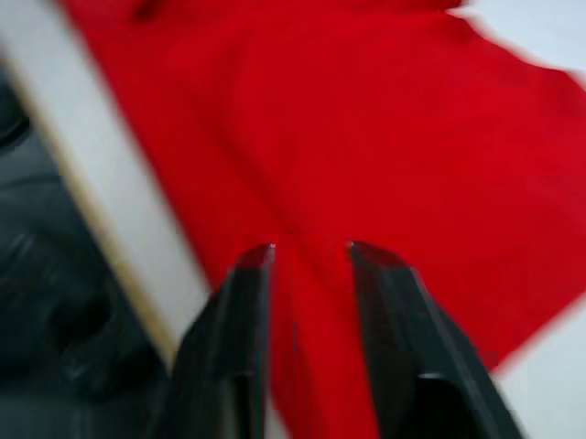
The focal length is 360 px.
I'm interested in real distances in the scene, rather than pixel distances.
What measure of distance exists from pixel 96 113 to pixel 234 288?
18.9 centimetres

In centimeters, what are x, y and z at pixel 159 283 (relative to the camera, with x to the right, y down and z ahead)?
(-5.6, 2.8, 14.9)

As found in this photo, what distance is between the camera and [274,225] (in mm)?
165

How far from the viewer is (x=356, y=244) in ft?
0.32

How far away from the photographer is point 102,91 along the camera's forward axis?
22.2 centimetres

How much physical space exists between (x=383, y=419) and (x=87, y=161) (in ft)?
0.61

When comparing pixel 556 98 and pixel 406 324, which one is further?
pixel 556 98

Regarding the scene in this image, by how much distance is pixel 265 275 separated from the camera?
0.08m

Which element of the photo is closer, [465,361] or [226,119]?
[465,361]

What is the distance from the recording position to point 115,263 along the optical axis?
6.12 inches

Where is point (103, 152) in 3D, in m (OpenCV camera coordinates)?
(-0.103, -0.035, 0.193)

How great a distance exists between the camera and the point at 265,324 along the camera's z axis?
70mm

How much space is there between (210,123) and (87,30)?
139 millimetres

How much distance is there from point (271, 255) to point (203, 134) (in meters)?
0.13

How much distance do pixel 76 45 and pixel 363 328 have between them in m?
0.28

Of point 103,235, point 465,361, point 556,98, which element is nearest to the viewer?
point 465,361

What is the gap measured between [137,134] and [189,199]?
0.192ft

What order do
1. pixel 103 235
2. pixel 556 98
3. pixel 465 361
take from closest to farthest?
pixel 465 361, pixel 103 235, pixel 556 98

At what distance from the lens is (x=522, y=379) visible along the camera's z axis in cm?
12.6

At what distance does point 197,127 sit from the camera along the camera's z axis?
204 millimetres

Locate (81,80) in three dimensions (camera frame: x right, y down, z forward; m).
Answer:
(-0.137, -0.088, 0.229)

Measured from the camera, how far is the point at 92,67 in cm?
23.7
